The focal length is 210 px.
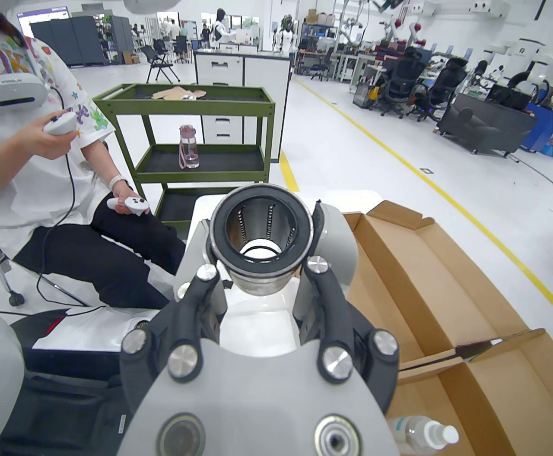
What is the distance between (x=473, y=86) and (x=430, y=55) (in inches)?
32.37

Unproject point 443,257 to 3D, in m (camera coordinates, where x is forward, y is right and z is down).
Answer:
(0.498, 0.437, 0.099)

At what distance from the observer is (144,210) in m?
0.64

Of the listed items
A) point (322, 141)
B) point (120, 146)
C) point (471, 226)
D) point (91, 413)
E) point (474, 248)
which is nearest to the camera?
point (91, 413)

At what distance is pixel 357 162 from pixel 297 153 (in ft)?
2.08

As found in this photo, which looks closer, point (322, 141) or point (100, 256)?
point (100, 256)

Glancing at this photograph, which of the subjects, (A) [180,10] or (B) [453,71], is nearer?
(B) [453,71]

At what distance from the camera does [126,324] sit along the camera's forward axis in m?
0.58

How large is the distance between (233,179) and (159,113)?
410 millimetres

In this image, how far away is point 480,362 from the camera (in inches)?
10.77

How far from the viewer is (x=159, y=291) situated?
28.01 inches

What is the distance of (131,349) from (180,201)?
1.42 metres

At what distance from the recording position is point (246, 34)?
426.3cm

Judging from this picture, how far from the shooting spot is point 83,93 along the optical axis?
60.0 cm

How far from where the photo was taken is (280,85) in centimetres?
161.6

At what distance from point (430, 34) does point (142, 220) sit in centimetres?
744.0

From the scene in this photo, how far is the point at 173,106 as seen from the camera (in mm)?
781

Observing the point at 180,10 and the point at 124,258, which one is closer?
the point at 124,258

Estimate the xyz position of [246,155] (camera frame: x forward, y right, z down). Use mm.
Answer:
(1233, -148, -374)

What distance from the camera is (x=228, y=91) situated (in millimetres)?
1039

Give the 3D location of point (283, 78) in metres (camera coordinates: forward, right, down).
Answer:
(1.577, 0.098, -1.090)

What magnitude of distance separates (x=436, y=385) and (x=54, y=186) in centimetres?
97.4

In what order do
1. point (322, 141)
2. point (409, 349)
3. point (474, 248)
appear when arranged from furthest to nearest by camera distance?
point (322, 141), point (474, 248), point (409, 349)
